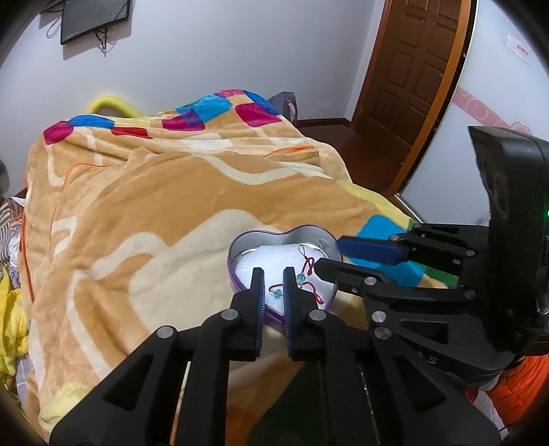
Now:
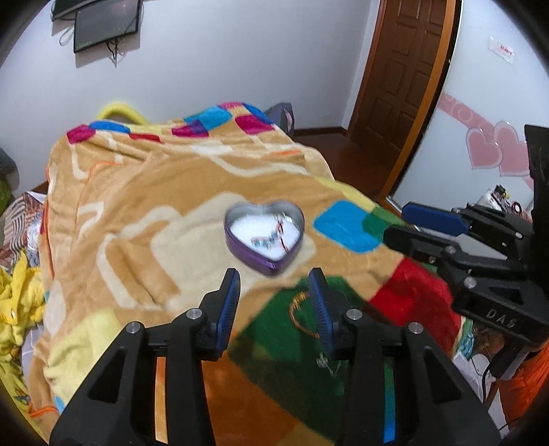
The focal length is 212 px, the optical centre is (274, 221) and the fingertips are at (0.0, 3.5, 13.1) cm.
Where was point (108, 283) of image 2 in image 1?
[81, 344]
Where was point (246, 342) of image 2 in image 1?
[268, 429]
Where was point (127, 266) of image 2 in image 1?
[100, 321]
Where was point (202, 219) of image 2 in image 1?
[195, 249]
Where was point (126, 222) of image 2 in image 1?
[97, 254]
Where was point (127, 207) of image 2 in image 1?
[98, 232]
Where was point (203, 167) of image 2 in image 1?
[196, 171]
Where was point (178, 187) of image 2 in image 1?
[163, 202]
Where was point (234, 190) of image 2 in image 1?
[238, 205]
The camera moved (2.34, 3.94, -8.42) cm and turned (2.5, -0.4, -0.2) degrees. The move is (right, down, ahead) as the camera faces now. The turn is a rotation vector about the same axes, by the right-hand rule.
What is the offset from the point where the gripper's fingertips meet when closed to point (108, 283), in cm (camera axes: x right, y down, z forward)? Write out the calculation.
Same point in image 1: (81, 344)
Lens distortion: too large to triangulate
Estimated depth: about 18.0 cm
Right of the camera: about -19.3 cm
Down from the camera: about 7.2 cm
From the fingertips = (right, down, depth) - fingertips = (-19.3, 7.2, 18.0) - (0.0, 3.5, 13.1) = (-19.3, 3.7, 4.9) cm
Between the fingers? no
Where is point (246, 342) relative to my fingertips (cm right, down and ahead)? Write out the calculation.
Same point in image 1: (268, 429)
Lens distortion: too large to triangulate
Estimated depth: about 17.3 cm
Right of the camera: about -2.7 cm
Down from the camera: about 11.3 cm
From the fingertips = (right, down, depth) - fingertips = (-2.7, 11.3, 17.3) - (0.0, 3.5, 13.1) = (-2.7, 7.8, 4.2) cm
Between the fingers? no
